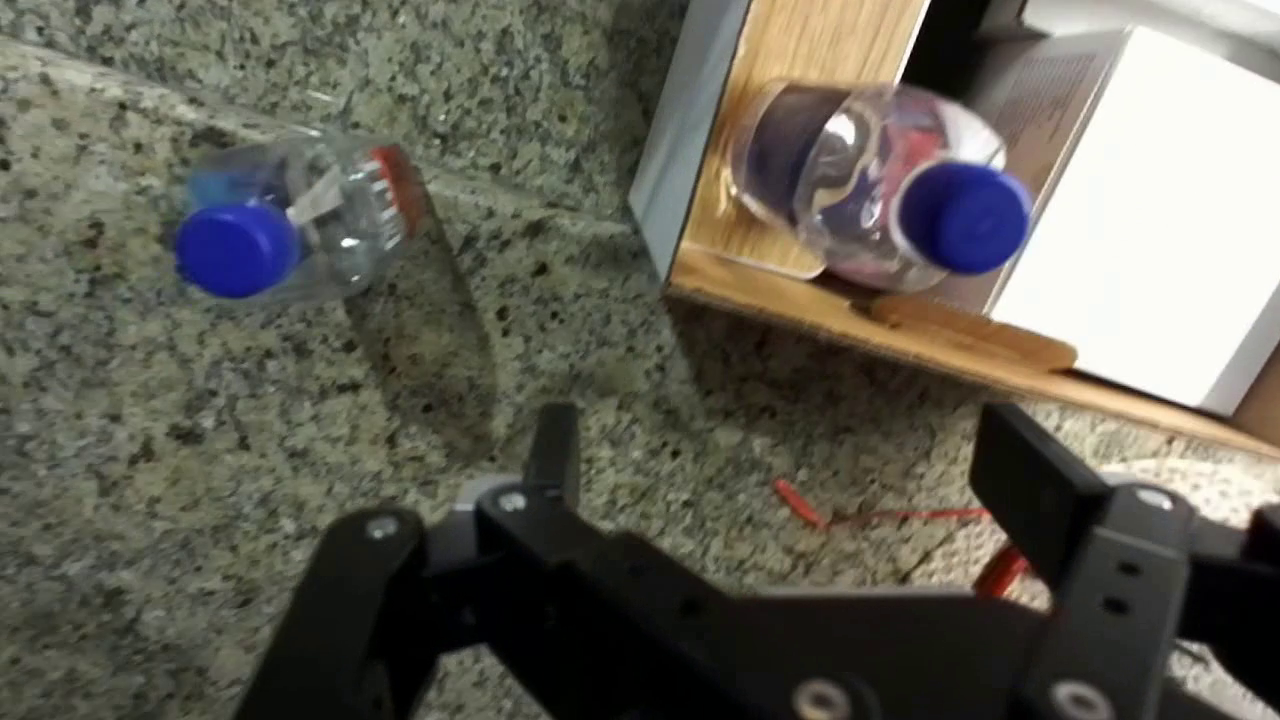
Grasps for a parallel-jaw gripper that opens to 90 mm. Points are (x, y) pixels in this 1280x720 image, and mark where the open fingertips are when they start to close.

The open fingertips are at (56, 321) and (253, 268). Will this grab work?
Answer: No

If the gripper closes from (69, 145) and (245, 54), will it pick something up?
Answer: No

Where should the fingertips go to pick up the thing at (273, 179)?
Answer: [[200, 148], [334, 308]]

